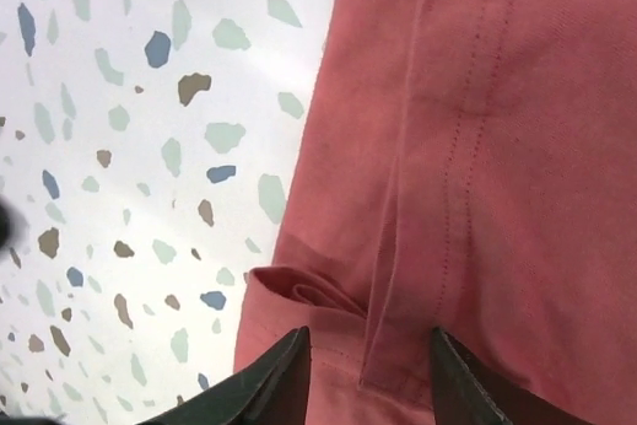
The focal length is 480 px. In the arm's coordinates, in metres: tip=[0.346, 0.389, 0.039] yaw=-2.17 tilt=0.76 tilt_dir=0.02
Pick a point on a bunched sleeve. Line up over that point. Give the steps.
Bunched sleeve: at (309, 286)
Going straight down, the gripper lands at: (375, 334)
Offset right in the picture ≈ -0.028 m
Offset up in the picture ≈ 0.010 m
Picture right, in the arm's axes = (cos(yaw), sin(yaw)) = (cos(-2.17), sin(-2.17)) = (-0.564, -0.826)
Picture up, in the arm's axes = (-sin(yaw), cos(yaw)) = (0.826, -0.564)
Move = offset right × picture right + offset up × picture up = -0.028 × (-0.564, -0.826) + 0.010 × (0.826, -0.564) = (0.024, 0.017) m
Goal = tip + move = (0.346, 0.389) + (0.024, 0.017) = (0.370, 0.406) m
Distance to move = √(0.024² + 0.017²) = 0.029 m
Lined up to begin with (within 0.02 m)? 0.029 ≥ 0.02, so no
